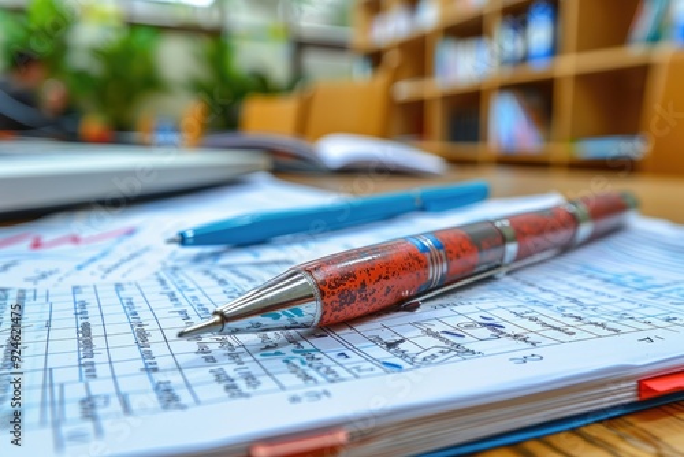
How far is the red and silver pen seen at x=413, y=267 located from the pen tip seen at x=203, y=327 (cm)? Just the number. 5.4
What's the range from the camera to the blue pen seen at x=330, y=214 (cm)? Just the number. 28.6
I'd like to know the width of the red and silver pen seen at x=413, y=267. Give it in cm. Just the number. 1.3
Which is further into the scene, the pen tip seen at x=203, y=327 or the red and silver pen seen at x=413, y=267? red and silver pen
